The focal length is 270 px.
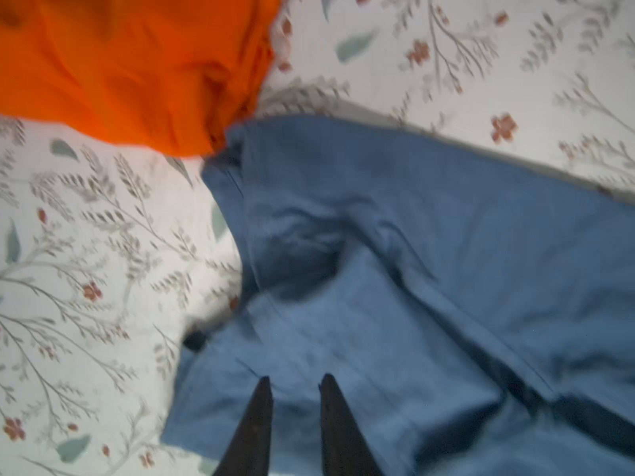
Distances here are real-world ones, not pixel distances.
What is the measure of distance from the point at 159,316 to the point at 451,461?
0.21 meters

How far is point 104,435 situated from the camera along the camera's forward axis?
192 mm

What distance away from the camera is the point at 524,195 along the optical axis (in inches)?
7.28

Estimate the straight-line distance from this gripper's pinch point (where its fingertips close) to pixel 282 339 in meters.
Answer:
0.07

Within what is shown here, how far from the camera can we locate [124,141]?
165mm

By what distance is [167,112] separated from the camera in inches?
5.95

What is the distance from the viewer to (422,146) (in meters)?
0.18

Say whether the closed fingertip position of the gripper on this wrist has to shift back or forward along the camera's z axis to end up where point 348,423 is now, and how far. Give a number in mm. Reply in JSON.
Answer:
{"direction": "back", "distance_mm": 22}

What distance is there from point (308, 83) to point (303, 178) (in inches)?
2.41

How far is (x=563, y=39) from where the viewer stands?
0.18 meters

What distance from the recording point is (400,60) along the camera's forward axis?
7.03 inches

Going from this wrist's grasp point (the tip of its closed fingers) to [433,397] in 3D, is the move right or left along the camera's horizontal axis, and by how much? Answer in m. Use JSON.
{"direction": "right", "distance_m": 0.082}

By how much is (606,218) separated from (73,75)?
33.6 centimetres

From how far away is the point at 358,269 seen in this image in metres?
0.16

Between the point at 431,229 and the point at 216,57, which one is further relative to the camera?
the point at 431,229

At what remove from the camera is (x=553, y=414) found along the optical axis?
0.18 meters

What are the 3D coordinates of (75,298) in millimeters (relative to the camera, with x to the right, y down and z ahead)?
(-181, 42, 184)

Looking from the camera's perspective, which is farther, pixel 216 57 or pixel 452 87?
pixel 452 87

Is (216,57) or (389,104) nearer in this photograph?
(216,57)

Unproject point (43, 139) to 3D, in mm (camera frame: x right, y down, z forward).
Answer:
(-198, -67, 176)

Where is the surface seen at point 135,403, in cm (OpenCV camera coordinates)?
(-13.8, 11.7, 19.1)

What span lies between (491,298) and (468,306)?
0.01m

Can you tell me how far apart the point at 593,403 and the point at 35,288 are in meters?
0.40

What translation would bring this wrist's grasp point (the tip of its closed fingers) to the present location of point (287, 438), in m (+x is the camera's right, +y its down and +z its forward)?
(-0.012, 0.078, 0.089)

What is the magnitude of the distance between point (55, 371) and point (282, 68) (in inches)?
10.60
